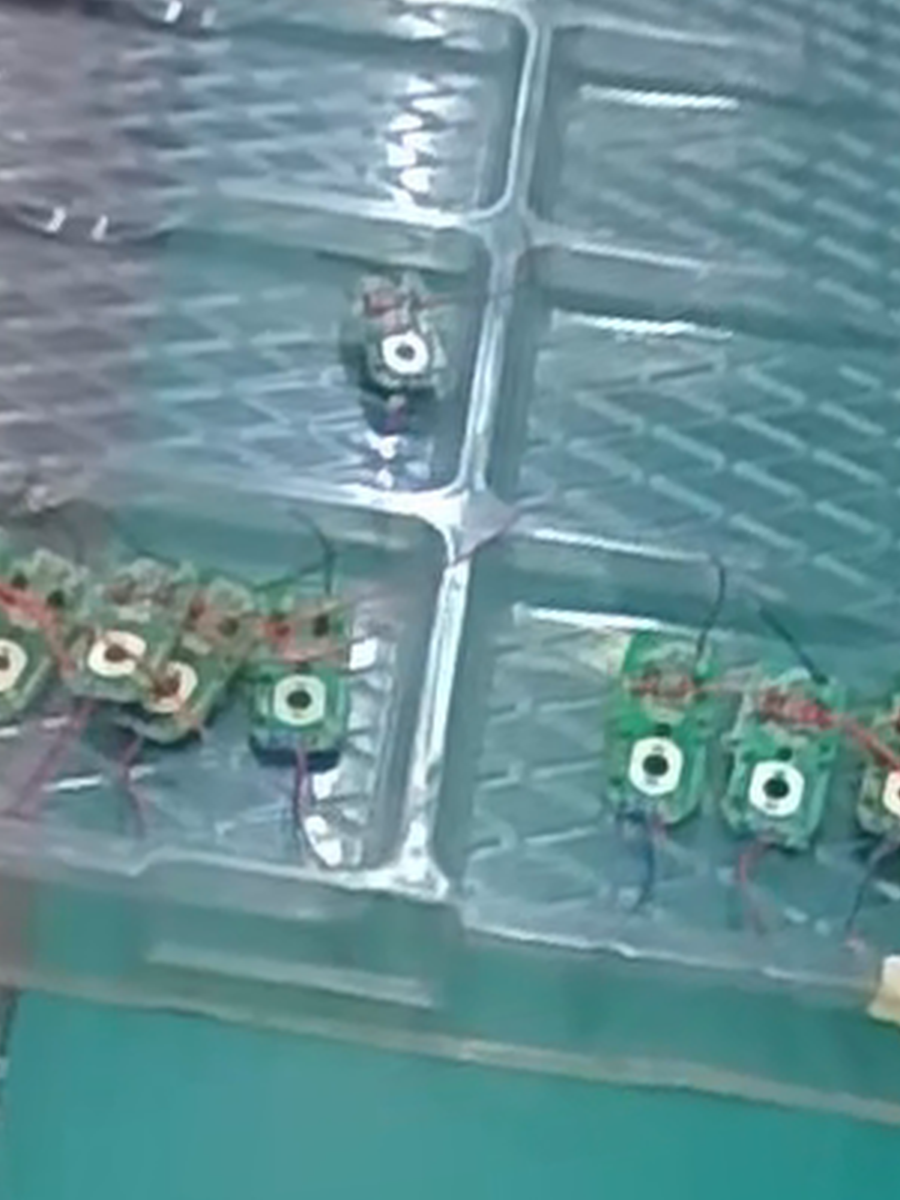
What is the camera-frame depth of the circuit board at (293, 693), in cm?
38.9
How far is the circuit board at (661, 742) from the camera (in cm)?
39.2
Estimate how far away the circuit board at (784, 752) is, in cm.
38.8
